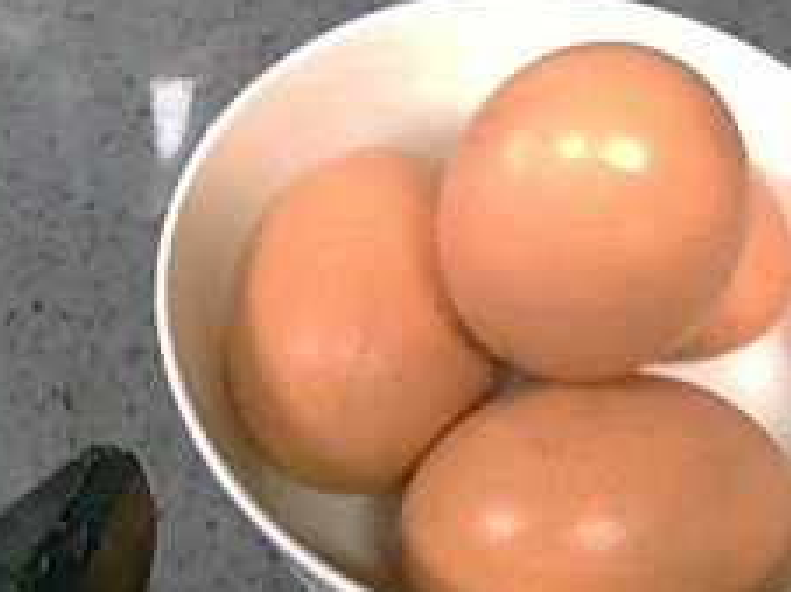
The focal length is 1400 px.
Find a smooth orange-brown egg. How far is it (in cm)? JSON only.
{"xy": [596, 173], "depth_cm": 17.6}
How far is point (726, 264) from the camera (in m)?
0.19
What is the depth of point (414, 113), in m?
0.24
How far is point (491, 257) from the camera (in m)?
0.18
